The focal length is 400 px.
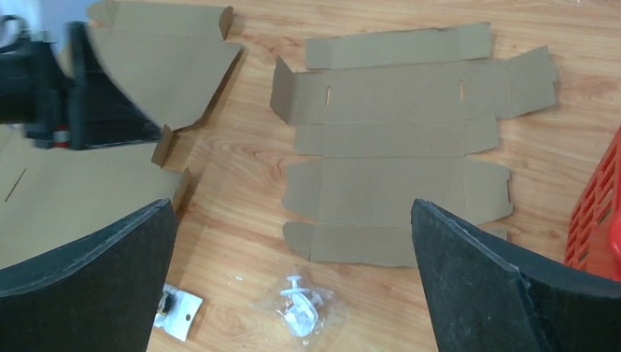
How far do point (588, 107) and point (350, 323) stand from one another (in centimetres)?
37.1

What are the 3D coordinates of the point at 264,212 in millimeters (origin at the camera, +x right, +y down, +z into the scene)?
(-60, 47, 518)

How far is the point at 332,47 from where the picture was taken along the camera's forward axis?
597 mm

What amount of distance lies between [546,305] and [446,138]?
1.486 ft

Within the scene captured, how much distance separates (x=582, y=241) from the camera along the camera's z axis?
0.350 metres

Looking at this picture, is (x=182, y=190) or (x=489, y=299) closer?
(x=489, y=299)

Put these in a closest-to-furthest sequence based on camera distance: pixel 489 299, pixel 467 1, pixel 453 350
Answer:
pixel 489 299
pixel 453 350
pixel 467 1

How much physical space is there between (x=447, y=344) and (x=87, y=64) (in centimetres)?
31.7

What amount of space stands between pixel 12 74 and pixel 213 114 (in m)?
0.321

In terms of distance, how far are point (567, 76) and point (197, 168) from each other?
19.49 inches

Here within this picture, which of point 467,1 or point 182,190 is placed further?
point 467,1

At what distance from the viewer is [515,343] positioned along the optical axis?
0.268 feet

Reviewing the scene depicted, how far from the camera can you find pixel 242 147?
56.4cm

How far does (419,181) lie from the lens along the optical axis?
1.598ft

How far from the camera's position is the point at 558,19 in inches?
20.87

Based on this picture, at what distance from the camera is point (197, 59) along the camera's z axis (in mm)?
646

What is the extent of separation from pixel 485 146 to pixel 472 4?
228 millimetres

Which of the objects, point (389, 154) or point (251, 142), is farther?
point (251, 142)

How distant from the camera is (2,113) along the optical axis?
294 millimetres

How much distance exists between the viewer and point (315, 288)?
1.522ft

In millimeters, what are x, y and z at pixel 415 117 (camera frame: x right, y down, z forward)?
(135, -76, 522)

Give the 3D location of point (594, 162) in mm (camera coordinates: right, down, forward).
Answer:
(312, -15, 451)

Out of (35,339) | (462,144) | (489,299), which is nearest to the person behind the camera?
(35,339)
